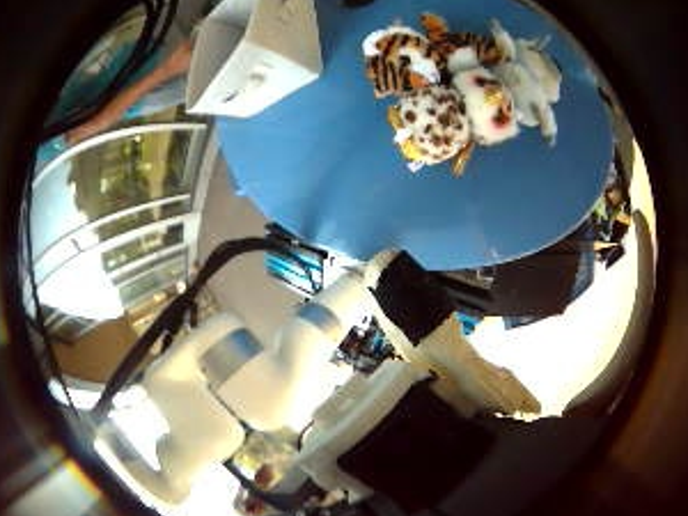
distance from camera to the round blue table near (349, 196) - 11.2 inches.
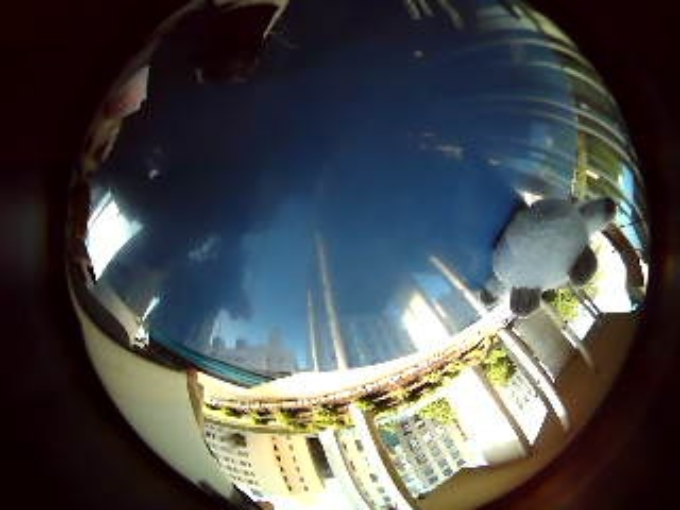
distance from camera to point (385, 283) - 3.2 inches.
